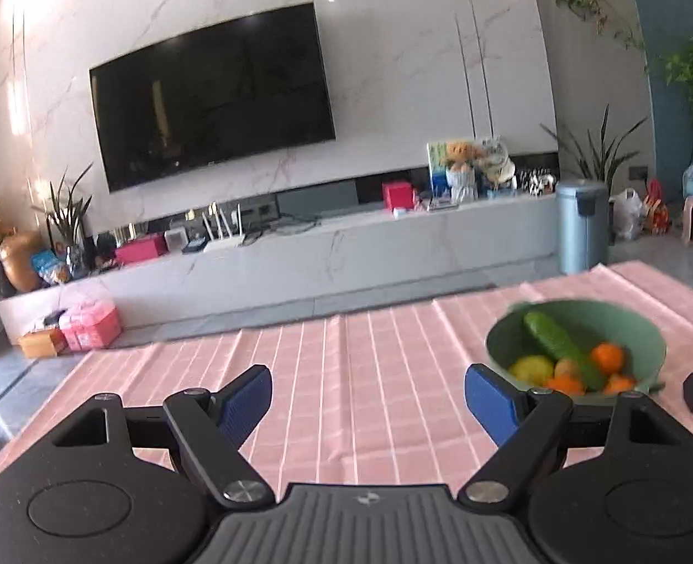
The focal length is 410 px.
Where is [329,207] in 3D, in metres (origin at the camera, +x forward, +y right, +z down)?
(2.078, -0.087, -0.380)

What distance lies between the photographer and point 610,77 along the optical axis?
1779mm

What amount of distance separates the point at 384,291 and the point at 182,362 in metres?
1.281

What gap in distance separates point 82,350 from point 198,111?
132.6 cm

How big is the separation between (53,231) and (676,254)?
342.7cm

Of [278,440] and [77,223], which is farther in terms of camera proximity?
[77,223]

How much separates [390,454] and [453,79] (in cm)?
190.7

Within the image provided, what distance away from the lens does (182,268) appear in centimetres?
185.7

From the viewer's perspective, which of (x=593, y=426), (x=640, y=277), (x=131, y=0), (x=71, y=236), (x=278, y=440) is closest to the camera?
(x=593, y=426)

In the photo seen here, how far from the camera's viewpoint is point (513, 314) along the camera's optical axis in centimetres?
44.9

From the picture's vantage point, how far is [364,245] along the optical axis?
6.036 feet

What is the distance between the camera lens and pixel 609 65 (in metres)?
1.754

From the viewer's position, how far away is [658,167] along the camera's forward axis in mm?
1945

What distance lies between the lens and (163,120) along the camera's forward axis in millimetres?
1766

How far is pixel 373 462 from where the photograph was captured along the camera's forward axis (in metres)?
0.381

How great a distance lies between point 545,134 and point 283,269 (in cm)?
152.4

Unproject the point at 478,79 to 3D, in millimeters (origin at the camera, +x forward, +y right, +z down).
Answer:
(1813, 653, -1013)

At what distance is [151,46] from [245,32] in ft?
1.611

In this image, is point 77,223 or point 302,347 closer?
point 302,347

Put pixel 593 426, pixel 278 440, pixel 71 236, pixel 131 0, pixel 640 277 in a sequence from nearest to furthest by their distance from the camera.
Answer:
1. pixel 593 426
2. pixel 278 440
3. pixel 640 277
4. pixel 131 0
5. pixel 71 236

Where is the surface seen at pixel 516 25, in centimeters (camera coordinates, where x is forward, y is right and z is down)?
(169.8, 87.1, -132.9)

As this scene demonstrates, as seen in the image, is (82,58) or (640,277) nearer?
(640,277)

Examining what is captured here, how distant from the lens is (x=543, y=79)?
5.906ft
